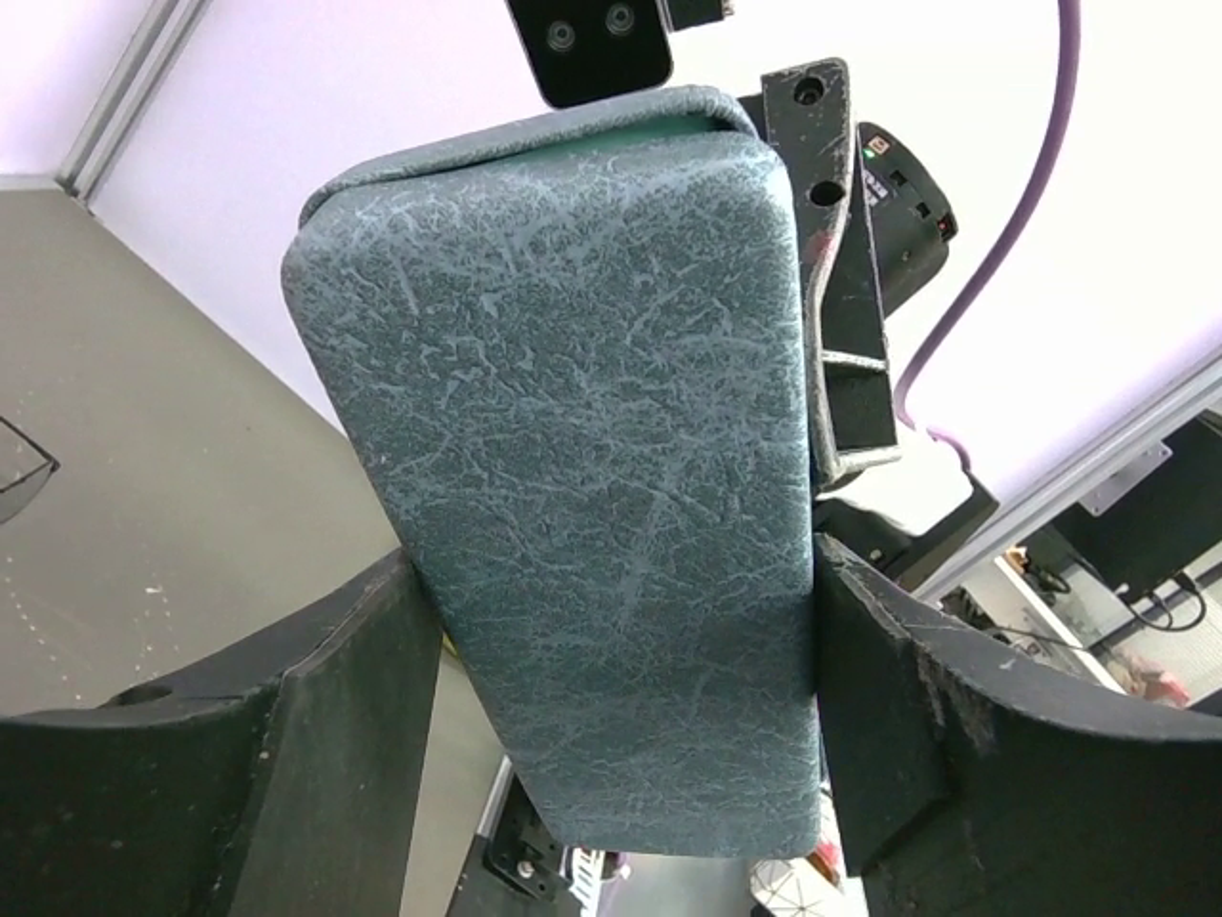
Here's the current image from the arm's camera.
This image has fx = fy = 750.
Query: Exceeds 0.09m in width: the grey-blue case at [545, 310]?
(A) No (B) Yes
Result: A
Query: What's the distance from my viewpoint to the grey-blue case at [545, 310]?
(A) 0.156m (B) 0.101m
Result: B
